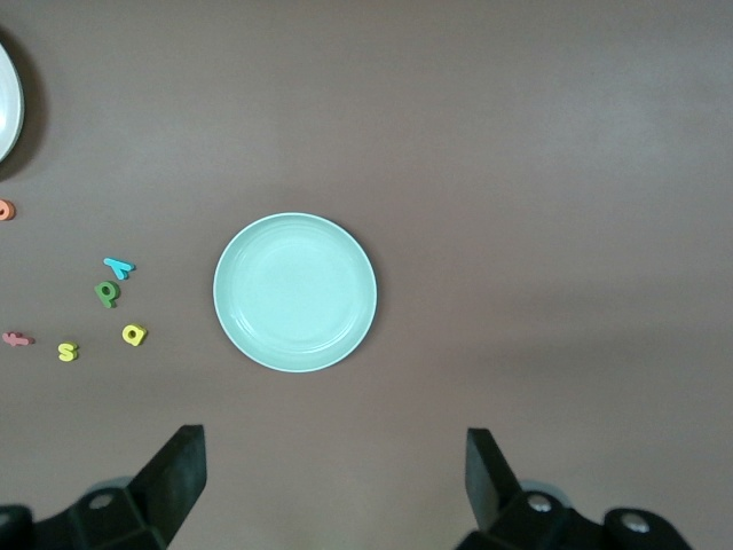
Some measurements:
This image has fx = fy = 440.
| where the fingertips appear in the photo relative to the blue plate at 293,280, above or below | Below |
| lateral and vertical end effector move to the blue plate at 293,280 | Left by 8.0 cm, up by 0.9 cm |
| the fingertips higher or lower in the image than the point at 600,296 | Lower |
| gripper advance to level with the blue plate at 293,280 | 39.9 cm |
